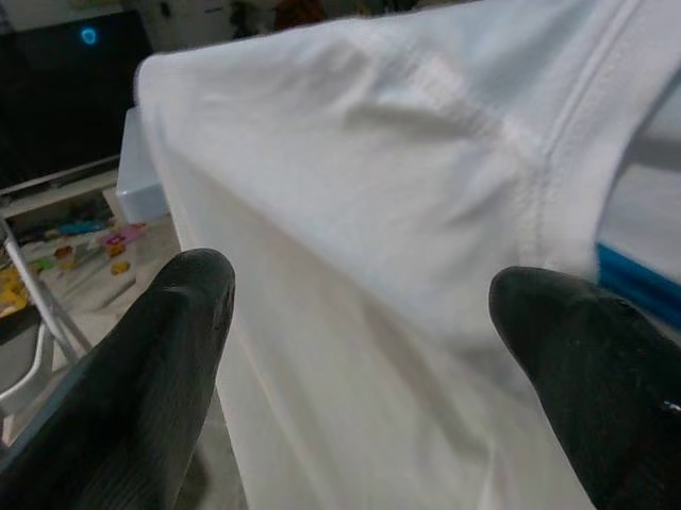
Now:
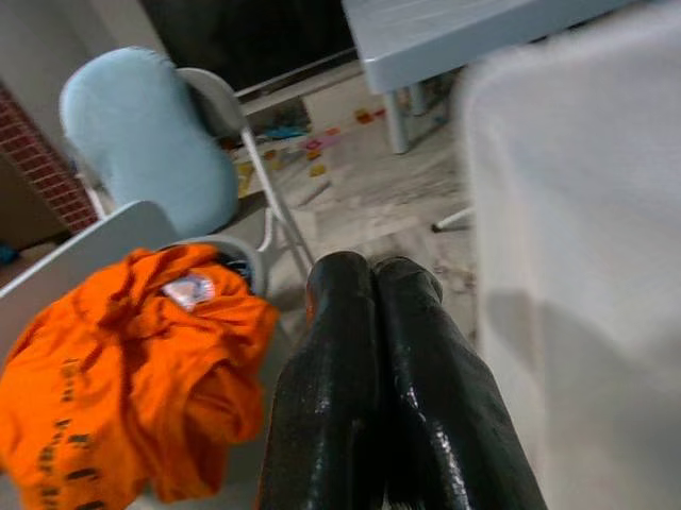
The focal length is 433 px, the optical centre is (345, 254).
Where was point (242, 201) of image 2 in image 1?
[9, 320]
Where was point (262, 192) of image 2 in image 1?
[34, 307]
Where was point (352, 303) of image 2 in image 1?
on the gripper
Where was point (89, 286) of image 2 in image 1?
out of view
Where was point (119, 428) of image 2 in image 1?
out of view
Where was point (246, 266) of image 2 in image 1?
out of view
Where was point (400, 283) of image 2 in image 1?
on the gripper
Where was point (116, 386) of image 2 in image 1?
out of view
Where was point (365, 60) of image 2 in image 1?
[119, 191]
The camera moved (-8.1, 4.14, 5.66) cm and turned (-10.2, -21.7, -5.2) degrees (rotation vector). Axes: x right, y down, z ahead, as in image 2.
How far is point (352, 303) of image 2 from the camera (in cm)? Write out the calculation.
Same point in image 1: it moves with the camera, so can't triangulate
Estimated depth ~ 7.2 cm
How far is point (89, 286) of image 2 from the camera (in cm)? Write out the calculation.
Same point in image 1: out of view, so can't triangulate
Estimated depth ~ 51.0 cm
